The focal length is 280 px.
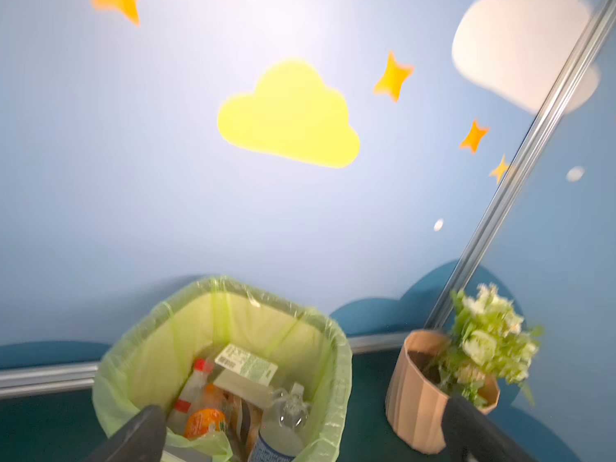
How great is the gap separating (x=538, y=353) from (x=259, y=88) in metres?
0.780

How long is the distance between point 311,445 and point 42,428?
0.493 m

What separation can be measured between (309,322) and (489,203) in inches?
22.56

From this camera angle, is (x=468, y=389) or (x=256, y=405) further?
(x=468, y=389)

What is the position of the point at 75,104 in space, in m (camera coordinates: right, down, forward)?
(-0.276, -0.139, 0.331)

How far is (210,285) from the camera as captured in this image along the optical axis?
39.6cm

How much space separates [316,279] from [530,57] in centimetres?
56.1

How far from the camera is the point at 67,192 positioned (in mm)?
365

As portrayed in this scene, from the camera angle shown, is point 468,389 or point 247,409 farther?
point 468,389

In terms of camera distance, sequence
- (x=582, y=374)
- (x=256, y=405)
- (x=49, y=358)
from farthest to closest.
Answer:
(x=582, y=374) > (x=49, y=358) > (x=256, y=405)

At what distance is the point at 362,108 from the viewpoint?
0.469 metres

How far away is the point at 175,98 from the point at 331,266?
40.4 centimetres

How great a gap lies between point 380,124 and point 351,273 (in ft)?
1.001

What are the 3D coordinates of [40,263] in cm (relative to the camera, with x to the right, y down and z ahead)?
(-39.3, 4.5, 39.1)

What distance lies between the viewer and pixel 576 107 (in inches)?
23.89

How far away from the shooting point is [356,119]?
474mm

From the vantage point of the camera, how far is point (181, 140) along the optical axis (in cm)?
38.9

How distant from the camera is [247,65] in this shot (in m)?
0.381

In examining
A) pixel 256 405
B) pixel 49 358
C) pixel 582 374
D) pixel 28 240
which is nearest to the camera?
pixel 256 405

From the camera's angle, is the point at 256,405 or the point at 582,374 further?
the point at 582,374

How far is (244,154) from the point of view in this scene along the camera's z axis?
431mm

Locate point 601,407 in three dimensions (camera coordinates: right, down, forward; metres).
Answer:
(0.576, 0.321, 0.533)

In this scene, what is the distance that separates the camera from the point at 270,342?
41.5cm
